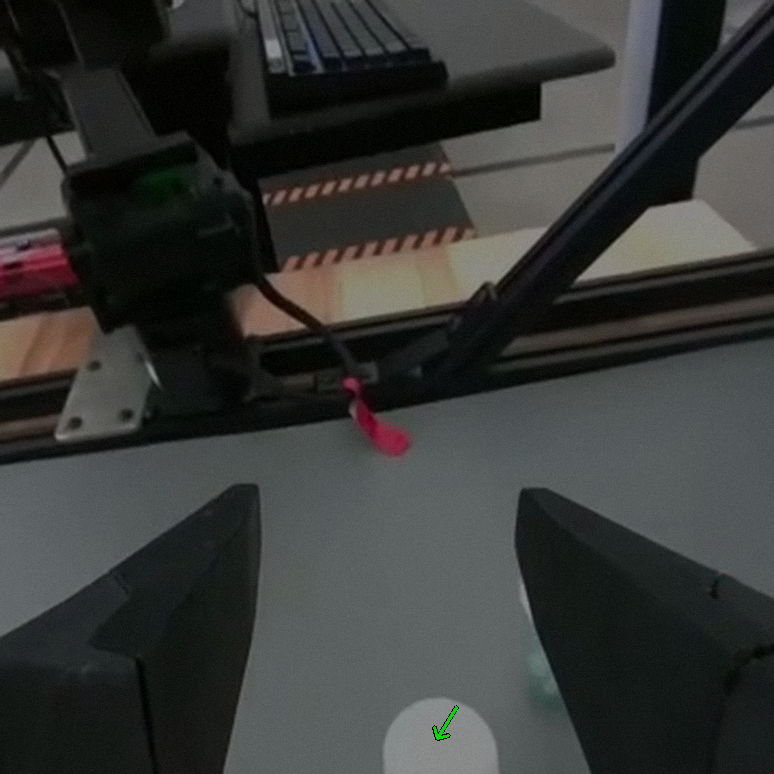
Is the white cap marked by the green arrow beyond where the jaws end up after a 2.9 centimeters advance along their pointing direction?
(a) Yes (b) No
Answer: (a) Yes
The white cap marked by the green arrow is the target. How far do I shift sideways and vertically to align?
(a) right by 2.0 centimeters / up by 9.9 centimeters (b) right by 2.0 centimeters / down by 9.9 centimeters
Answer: (b) right by 2.0 centimeters / down by 9.9 centimeters
